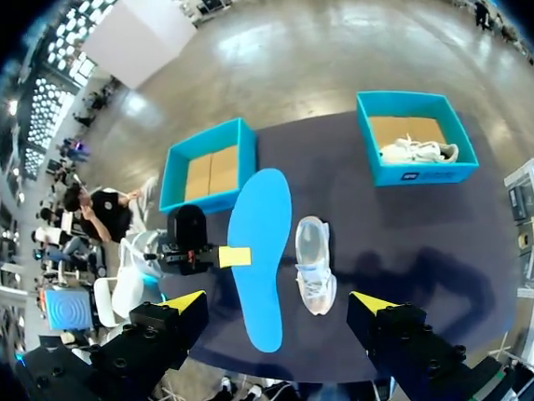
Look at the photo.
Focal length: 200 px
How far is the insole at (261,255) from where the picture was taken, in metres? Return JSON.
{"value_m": 0.243}
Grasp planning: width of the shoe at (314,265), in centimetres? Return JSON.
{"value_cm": 7.9}
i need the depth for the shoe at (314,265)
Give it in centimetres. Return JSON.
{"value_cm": 43.4}
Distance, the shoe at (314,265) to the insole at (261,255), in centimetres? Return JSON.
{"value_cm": 22.3}
